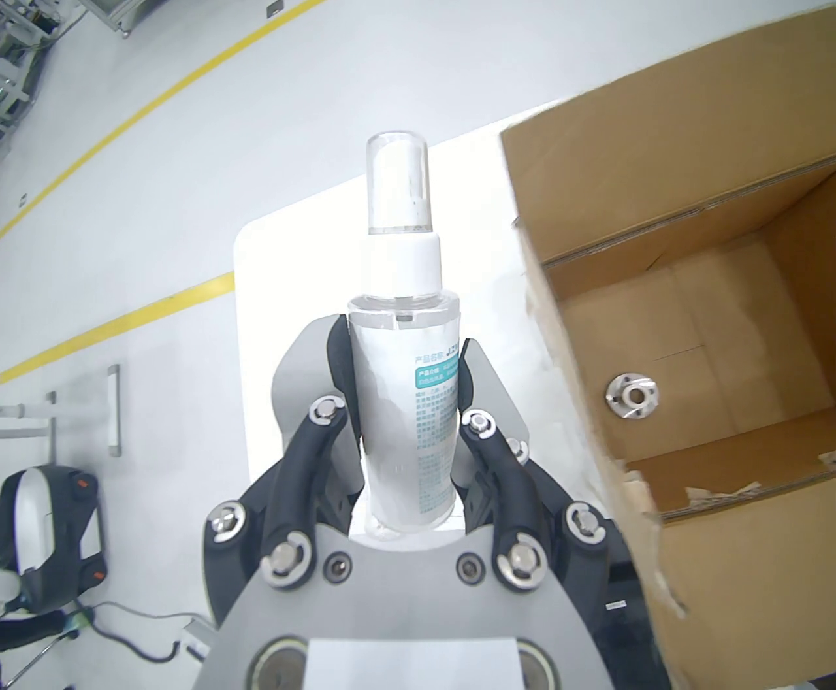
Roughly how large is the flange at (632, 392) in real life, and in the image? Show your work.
True size ≈ 5.6 cm
Opposite edges: (632, 373), (632, 419)
Apparent size = 419 - 373 = 46 px
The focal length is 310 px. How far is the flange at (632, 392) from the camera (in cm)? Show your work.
Distance from the camera = focal length · true size / apparent size = 310 · 5.6 / 46 = 37.7 cm
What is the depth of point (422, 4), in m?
1.183
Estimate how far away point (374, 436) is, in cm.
11.5
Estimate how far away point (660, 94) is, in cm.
19.2
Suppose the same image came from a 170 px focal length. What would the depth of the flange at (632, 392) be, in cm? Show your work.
Distance from the camera = focal length · true size / apparent size = 170 · 5.6 / 46 = 20.7 cm
